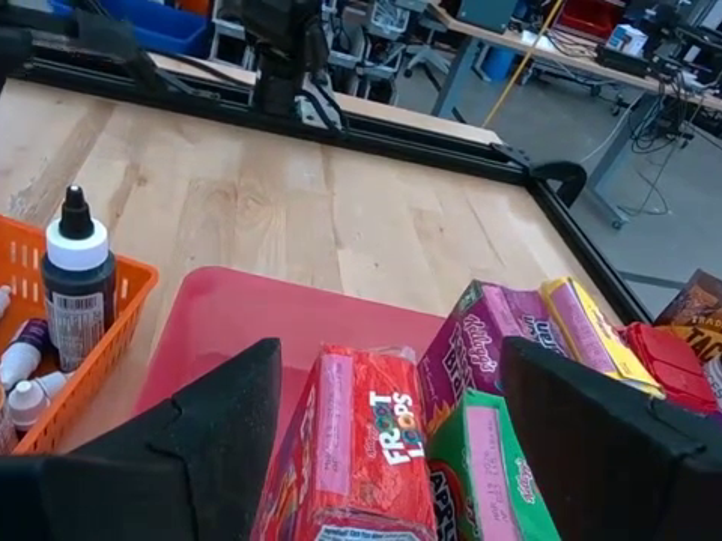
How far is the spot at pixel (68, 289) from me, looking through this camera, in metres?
Around 0.235 metres.
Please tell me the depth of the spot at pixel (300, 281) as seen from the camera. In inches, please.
Around 15.9 inches.
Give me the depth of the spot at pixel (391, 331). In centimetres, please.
Around 32.0 centimetres.
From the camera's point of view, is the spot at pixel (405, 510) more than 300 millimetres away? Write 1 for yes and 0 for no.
0
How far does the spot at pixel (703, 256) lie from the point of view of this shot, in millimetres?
Around 2959 millimetres.
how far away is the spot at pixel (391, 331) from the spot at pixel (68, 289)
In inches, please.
Around 7.4 inches.
